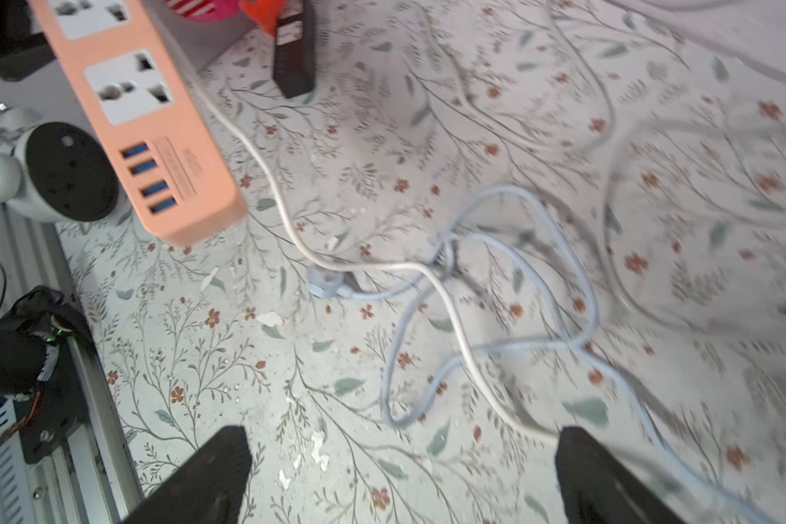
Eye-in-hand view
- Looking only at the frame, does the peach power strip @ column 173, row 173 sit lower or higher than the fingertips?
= higher
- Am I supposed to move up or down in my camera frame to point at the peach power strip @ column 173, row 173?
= up
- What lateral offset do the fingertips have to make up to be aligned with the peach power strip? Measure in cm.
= left by 12.0
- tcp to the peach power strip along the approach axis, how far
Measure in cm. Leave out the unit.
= 11.8
